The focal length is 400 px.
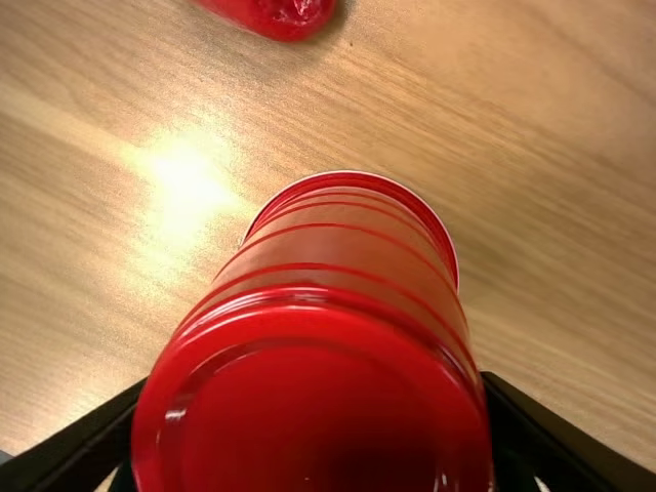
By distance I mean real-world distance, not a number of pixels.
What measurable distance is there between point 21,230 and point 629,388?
0.292m

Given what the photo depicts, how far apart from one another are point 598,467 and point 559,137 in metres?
0.130

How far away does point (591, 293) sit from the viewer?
16.7cm

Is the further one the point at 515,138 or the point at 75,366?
the point at 75,366

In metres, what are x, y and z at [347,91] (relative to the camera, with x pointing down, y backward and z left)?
(-0.064, -0.162, -0.011)

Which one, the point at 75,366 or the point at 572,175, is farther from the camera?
the point at 75,366

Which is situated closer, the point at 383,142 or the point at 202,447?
the point at 202,447

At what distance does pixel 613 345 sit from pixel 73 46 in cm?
26.8

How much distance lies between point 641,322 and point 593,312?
20 mm

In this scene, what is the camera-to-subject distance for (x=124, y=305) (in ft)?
0.634

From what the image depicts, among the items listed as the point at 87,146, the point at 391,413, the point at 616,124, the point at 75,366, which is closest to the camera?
the point at 391,413

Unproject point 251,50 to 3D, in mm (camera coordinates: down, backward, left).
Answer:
(-81, -162, 29)

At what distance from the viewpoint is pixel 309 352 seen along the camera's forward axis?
0.224 ft

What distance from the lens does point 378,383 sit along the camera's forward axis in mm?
69

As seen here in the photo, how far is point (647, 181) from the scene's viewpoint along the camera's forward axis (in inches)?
6.16

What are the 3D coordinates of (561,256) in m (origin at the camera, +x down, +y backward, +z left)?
(0.004, -0.166, -0.101)

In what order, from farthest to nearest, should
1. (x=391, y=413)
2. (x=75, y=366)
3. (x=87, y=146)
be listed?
1. (x=75, y=366)
2. (x=87, y=146)
3. (x=391, y=413)

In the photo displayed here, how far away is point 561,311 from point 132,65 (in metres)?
0.213

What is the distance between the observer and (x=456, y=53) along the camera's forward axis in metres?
0.155

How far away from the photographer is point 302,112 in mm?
165

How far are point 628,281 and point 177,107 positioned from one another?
205 millimetres

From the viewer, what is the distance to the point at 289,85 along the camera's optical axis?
16.4 cm

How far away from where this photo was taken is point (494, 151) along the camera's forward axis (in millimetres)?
160
